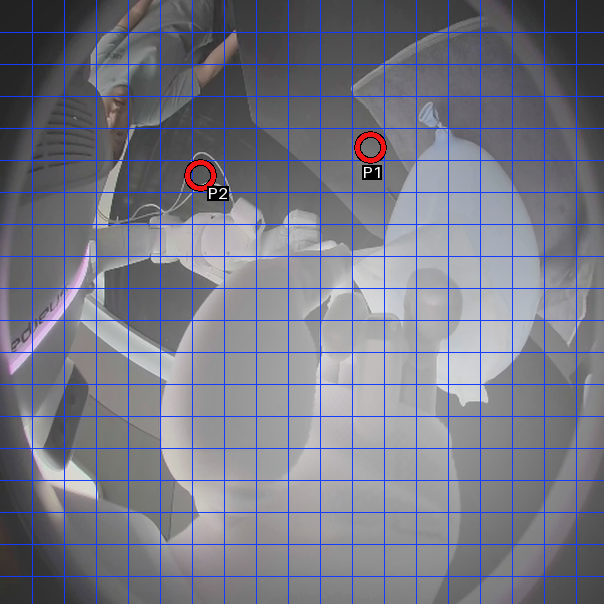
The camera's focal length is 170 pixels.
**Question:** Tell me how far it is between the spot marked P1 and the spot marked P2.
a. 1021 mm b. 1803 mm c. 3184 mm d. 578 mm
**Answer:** a. 1021 mm

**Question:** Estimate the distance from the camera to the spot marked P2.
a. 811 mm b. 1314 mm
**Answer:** a. 811 mm

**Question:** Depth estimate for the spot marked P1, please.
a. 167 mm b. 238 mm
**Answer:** b. 238 mm

